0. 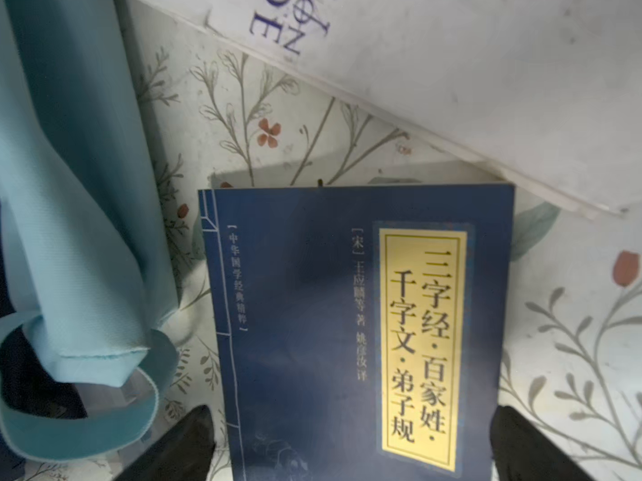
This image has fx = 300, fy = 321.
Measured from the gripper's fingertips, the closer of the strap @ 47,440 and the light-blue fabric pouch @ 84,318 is the light-blue fabric pouch.
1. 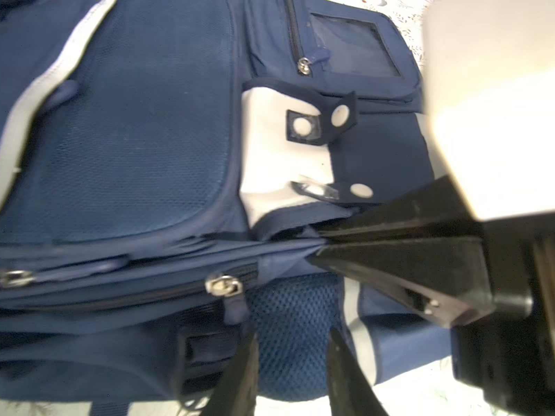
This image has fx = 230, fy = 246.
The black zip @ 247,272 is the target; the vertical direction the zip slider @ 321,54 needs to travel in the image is down.
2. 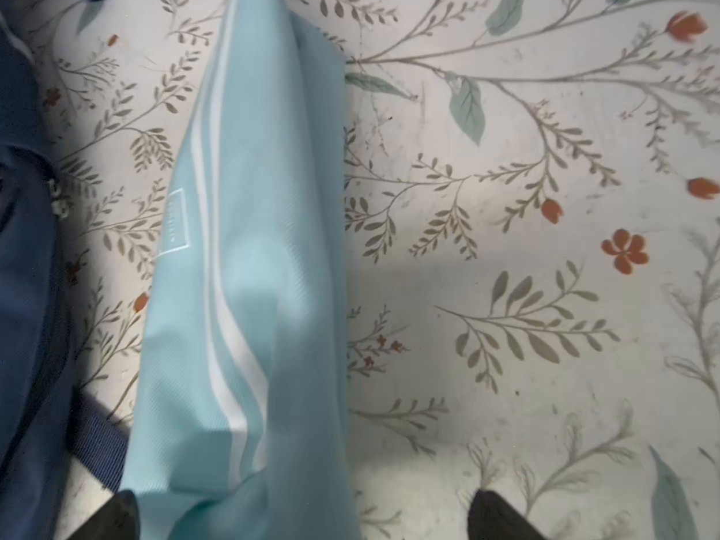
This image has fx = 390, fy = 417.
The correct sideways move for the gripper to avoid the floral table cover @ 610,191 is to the left.
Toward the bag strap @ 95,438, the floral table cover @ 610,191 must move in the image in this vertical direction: down.
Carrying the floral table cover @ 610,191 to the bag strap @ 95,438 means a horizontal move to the left in the frame.
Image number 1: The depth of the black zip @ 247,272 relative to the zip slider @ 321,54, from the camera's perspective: closer.
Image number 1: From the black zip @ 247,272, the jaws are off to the right as seen in the photo.
